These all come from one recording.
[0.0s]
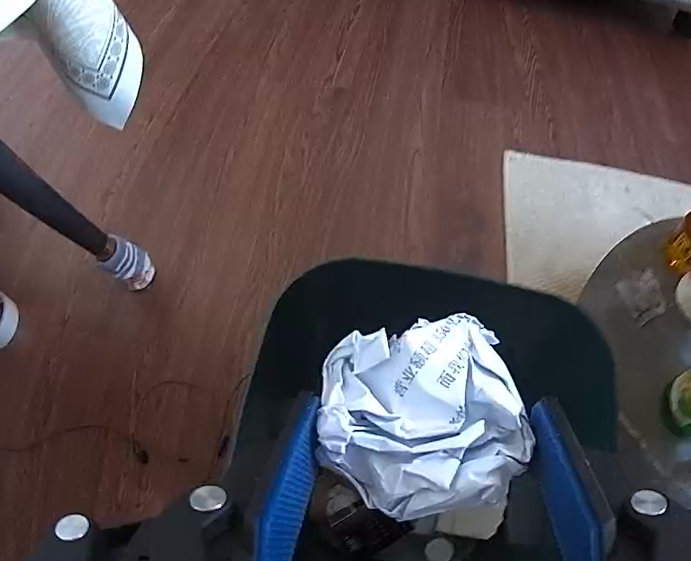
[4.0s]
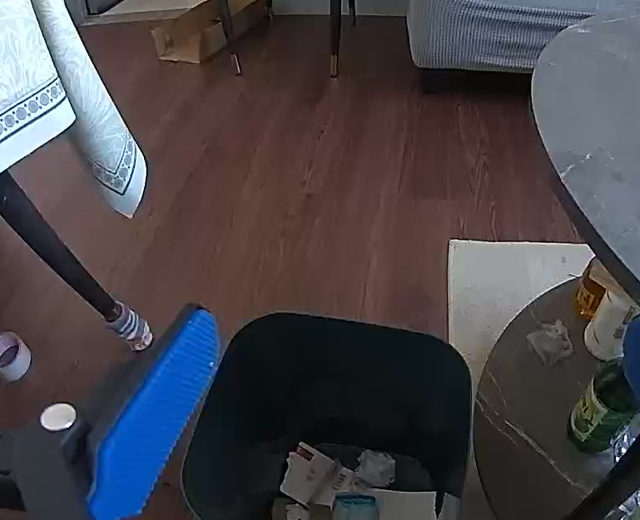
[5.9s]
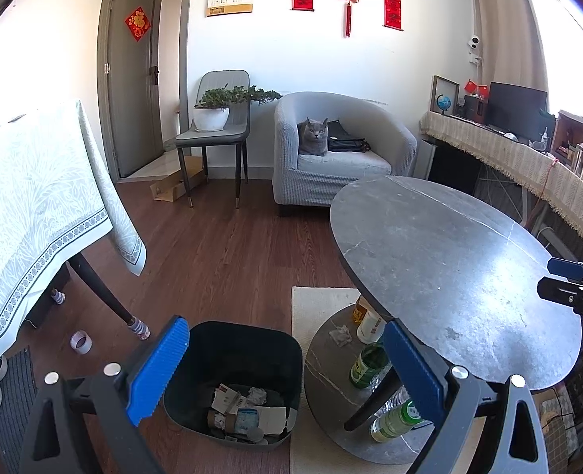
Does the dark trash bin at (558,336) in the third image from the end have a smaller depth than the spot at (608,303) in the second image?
Yes.

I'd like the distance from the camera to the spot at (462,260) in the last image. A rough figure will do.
Roughly 25cm.

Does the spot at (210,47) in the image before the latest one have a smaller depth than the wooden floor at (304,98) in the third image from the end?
No.

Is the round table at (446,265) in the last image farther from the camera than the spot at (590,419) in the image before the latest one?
No.

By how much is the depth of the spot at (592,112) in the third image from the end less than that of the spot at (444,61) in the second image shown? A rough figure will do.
35cm.

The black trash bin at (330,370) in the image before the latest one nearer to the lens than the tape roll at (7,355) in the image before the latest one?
Yes.

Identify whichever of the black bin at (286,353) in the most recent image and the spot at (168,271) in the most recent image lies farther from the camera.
The spot at (168,271) in the most recent image.

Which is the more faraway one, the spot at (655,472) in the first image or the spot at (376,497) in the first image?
The spot at (655,472) in the first image.

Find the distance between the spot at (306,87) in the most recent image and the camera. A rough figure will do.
Roughly 144cm.

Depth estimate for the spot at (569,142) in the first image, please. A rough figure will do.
Roughly 72cm.

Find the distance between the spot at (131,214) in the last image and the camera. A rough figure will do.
Roughly 132cm.

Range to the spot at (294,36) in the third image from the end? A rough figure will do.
Roughly 88cm.

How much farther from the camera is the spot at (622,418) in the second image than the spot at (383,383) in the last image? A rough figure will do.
15cm.

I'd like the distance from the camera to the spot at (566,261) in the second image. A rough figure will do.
Roughly 83cm.

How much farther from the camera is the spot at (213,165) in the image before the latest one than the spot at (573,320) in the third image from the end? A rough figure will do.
84cm.

